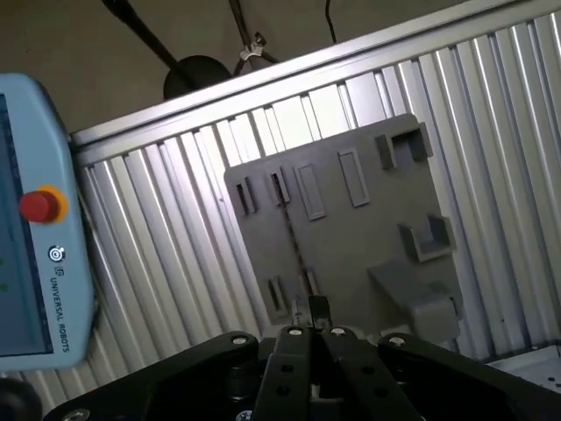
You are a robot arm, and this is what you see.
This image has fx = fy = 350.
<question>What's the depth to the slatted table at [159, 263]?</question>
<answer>Roughly 0.376 metres.</answer>
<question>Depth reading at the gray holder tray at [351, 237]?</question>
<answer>I'd say 0.363 metres.</answer>
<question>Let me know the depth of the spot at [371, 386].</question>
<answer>The spot at [371, 386] sits about 0.080 metres away.</answer>
